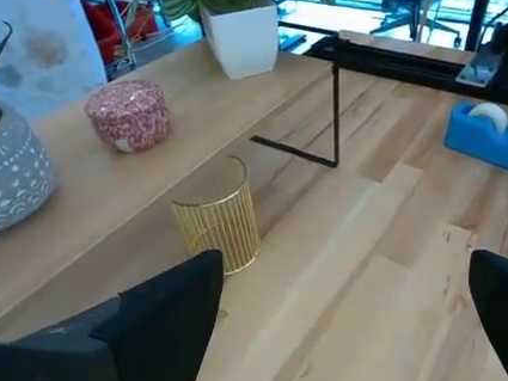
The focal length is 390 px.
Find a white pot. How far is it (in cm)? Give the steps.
Location: (242, 32)
Edges: (210, 44), (278, 34)
Size in pixels = √((278 - 210)² + (44 - 34)²) = 69 px
Actual size ≈ 7.0 cm
Distance from the camera = focal length · actual size / size in pixels = 390 · 7.0 / 69 = 39.6 cm
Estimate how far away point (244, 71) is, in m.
0.414
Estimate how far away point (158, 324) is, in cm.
6.9
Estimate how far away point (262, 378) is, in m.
0.332
